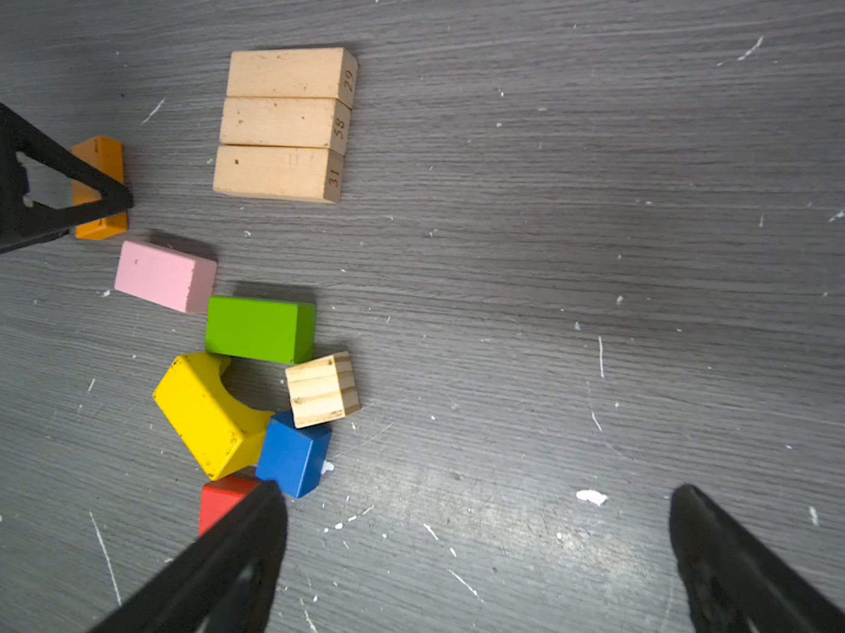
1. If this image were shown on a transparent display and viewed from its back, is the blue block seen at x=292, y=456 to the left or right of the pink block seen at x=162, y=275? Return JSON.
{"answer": "left"}
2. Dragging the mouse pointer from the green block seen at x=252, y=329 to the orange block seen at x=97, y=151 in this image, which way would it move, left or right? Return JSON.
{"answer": "left"}
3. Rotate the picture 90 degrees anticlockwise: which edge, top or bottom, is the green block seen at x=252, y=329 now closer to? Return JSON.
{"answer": "bottom"}
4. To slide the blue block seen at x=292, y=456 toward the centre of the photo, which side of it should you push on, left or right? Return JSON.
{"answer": "left"}
